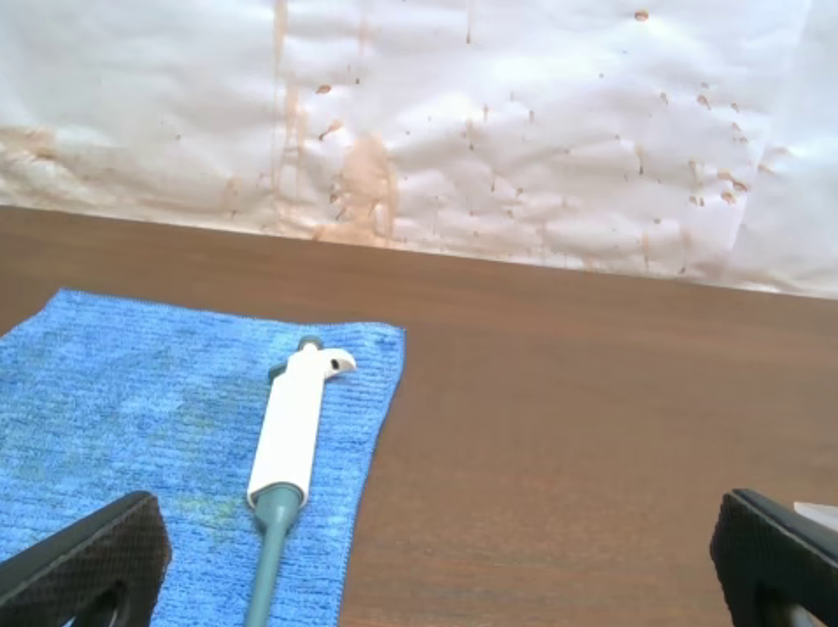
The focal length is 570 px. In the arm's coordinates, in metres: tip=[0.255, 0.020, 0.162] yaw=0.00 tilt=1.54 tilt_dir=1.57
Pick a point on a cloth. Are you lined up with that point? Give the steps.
Cloth: at (69, 438)
Where the gripper would land if it went straight down: below the image
Error right in the image ≈ -0.210 m
Error up in the image ≈ 0.178 m
Image right, in the arm's axes = (cos(yaw), sin(yaw)) = (cos(0.00), sin(0.00)) = (1.000, 0.000)
Image up, in the arm's axes = (-sin(yaw), cos(yaw)) = (0.000, 1.000)
Move = error right · image right + error up · image up = -0.210 · (1.000, 0.000) + 0.178 · (0.000, 1.000) = (-0.210, 0.178) m
New position = tip + move = (0.255, 0.020) + (-0.210, 0.178) = (0.045, 0.198) m
Length of the move = √((-0.210)² + 0.178²) = 0.275 m
Lined up (within 0.02 m)? 0.275 ≥ 0.02, so no
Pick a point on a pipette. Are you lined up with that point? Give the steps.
Pipette: at (291, 454)
Where the gripper would land if it went straight down: below the image
Error right in the image ≈ -0.073 m
Error up in the image ≈ 0.170 m
Image right, in the arm's axes = (cos(yaw), sin(yaw)) = (cos(0.00), sin(0.00)) = (1.000, 0.000)
Image up, in the arm's axes = (-sin(yaw), cos(yaw)) = (0.000, 1.000)
Move = error right · image right + error up · image up = -0.073 · (1.000, 0.000) + 0.170 · (0.000, 1.000) = (-0.073, 0.170) m
New position = tip + move = (0.255, 0.020) + (-0.073, 0.170) = (0.182, 0.190) m
Length of the move = √((-0.073)² + 0.170²) = 0.185 m
Lined up (within 0.02 m)? 0.185 ≥ 0.02, so no
